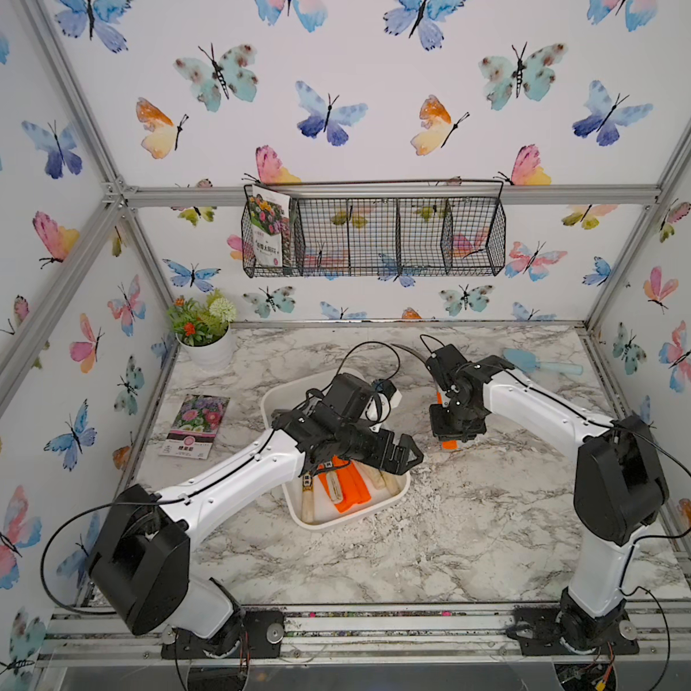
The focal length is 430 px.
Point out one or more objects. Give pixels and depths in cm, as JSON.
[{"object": "seed packet in basket", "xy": [270, 211], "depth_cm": 88.7}, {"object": "potted artificial flower plant", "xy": [202, 332], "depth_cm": 102.2}, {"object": "teal plastic garden trowel", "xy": [528, 361], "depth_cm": 114.9}]
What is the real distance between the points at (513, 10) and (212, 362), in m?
0.947
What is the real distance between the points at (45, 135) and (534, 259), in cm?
107.4
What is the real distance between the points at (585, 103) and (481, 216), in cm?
27.3
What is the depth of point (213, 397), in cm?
107.7
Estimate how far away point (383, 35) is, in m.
0.752
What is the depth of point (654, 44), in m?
0.758
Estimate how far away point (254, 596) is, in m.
0.801
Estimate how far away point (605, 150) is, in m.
0.897
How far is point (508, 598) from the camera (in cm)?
79.7
